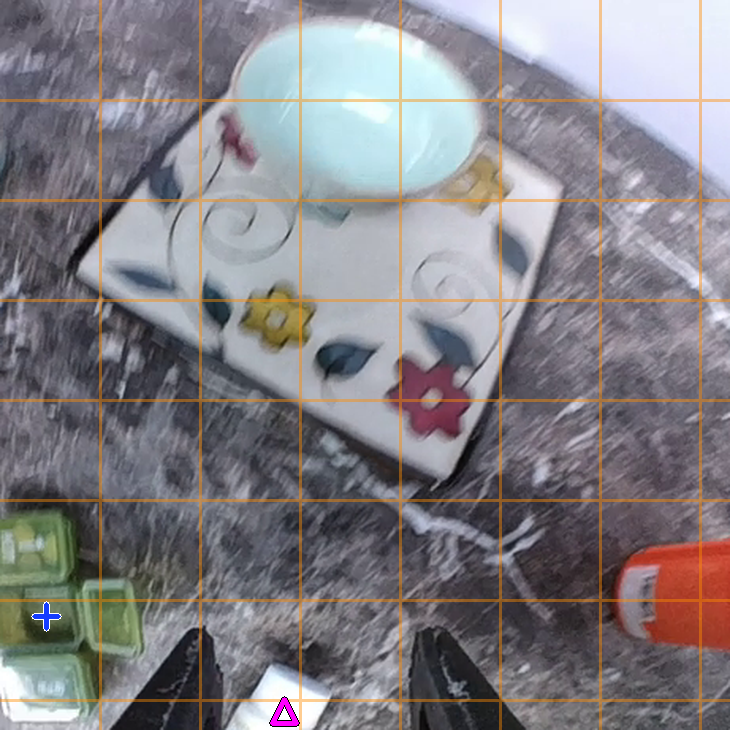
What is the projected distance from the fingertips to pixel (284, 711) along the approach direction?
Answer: 47 mm more.
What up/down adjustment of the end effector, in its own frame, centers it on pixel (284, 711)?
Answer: 108 mm down.
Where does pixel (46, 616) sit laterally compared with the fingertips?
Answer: Maybe 117 mm left.
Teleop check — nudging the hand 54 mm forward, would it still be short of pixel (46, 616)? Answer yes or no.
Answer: yes
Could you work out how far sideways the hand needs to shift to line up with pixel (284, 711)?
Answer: Maybe 12 mm left.
